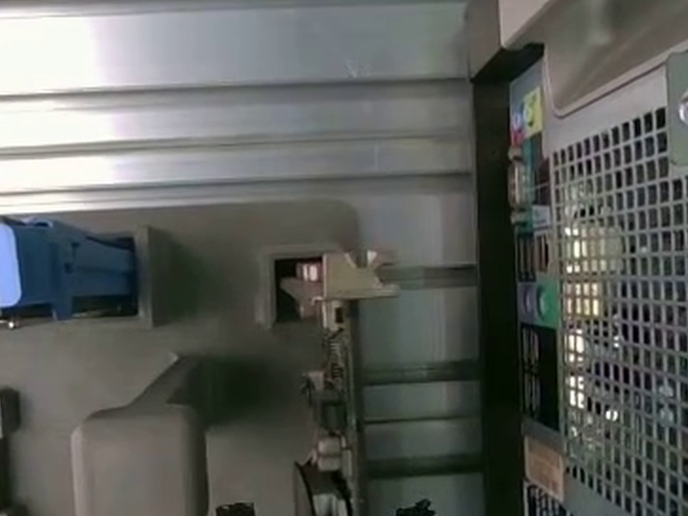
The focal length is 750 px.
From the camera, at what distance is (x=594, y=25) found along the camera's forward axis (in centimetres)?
25.4

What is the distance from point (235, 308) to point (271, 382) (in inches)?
1.34

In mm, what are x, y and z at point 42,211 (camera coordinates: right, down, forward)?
(-124, -19, 302)

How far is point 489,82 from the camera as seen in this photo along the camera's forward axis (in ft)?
0.990

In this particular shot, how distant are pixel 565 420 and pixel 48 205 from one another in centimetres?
21.8

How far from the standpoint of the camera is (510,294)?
301 mm

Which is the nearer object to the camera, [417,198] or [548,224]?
[548,224]

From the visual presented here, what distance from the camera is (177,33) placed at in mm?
310

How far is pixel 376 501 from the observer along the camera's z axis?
31.4 cm

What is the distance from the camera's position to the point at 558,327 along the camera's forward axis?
26.3 cm

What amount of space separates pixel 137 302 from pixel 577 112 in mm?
160

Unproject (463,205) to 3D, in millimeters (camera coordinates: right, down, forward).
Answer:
(50, -22, 319)

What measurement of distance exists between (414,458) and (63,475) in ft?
0.480

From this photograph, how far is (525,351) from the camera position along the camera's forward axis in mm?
295

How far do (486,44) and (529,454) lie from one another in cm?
15.7

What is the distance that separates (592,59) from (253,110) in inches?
5.28

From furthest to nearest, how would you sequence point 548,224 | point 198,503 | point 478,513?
point 478,513 > point 548,224 > point 198,503

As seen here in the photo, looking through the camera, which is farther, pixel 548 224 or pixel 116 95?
pixel 116 95

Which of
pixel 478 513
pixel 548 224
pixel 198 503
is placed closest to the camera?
pixel 198 503

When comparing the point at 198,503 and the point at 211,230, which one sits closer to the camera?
the point at 198,503

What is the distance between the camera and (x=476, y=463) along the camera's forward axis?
1.041 ft

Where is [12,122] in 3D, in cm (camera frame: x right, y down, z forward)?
(-13.7, -5.6, 30.3)

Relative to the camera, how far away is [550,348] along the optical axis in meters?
0.269
